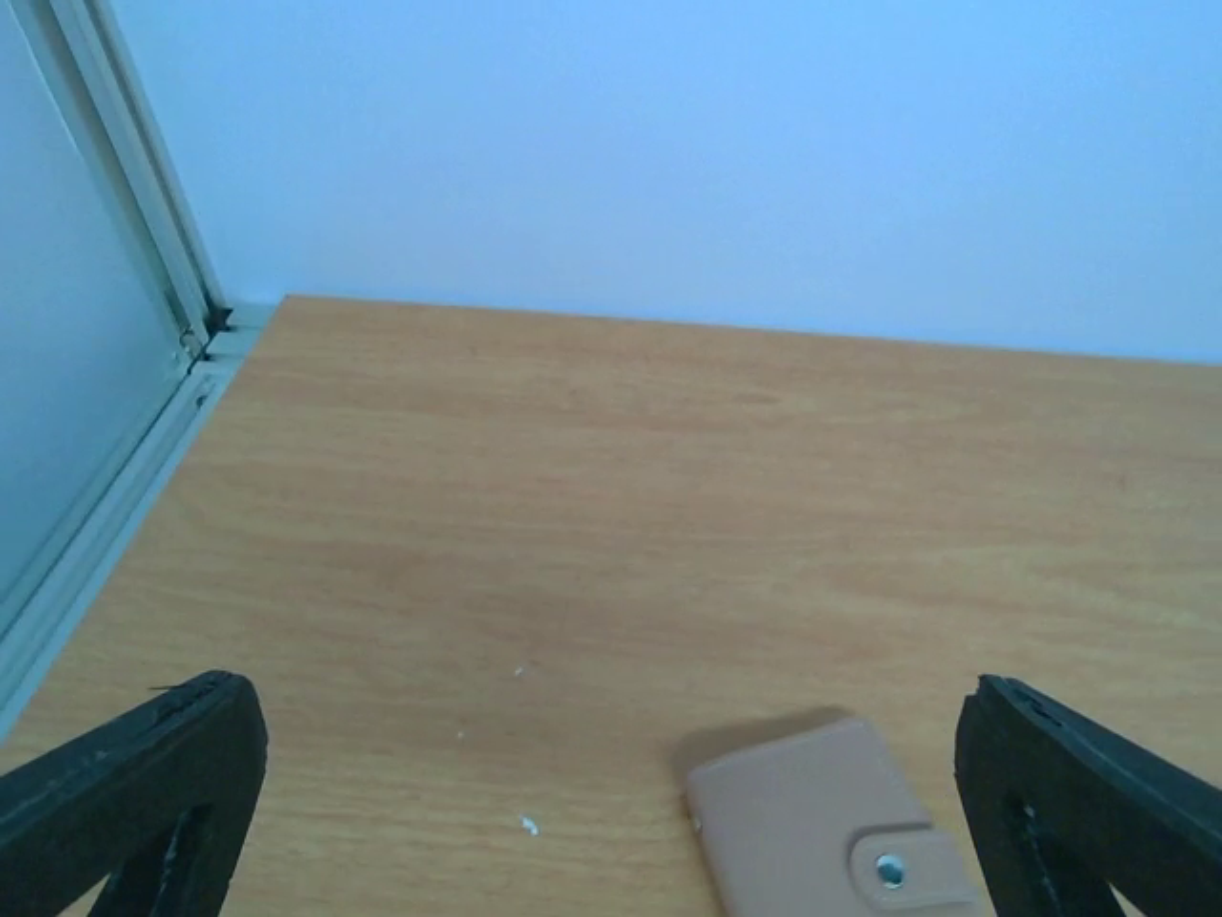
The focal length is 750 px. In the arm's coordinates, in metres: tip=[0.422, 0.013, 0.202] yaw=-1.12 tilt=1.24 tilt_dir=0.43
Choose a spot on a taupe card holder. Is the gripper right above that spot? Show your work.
Taupe card holder: pixel (812, 826)
Going straight down, the gripper lands: below the picture
Gap right in the picture ≈ 0.080 m
Gap up in the picture ≈ 0.049 m
Picture right, in the arm's axes = (cos(yaw), sin(yaw)) = (cos(-1.12), sin(-1.12)) = (0.436, -0.900)
Picture up, in the arm's axes = (-sin(yaw), cos(yaw)) = (0.900, 0.436)
Move = gap right × picture right + gap up × picture up = 0.080 × (0.436, -0.900) + 0.049 × (0.900, 0.436) = (0.079, -0.051) m
Target = tip + move = (0.422, 0.013) + (0.079, -0.051) = (0.501, -0.038) m
Length of the move = √(0.079² + (-0.051)²) = 0.094 m
Lined up (within 0.02 m)? 0.094 ≥ 0.02, so no
